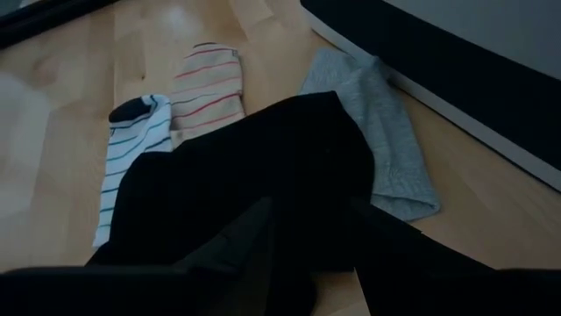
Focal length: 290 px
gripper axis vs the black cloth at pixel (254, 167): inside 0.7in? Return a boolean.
False
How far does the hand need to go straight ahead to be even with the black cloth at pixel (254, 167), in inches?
3.1
